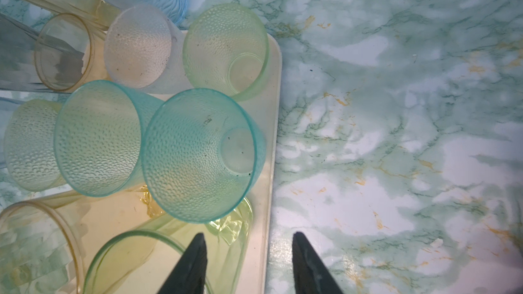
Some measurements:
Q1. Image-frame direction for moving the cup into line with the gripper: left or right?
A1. right

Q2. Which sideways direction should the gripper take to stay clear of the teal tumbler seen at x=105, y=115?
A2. right

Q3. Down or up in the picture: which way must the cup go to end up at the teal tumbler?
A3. down

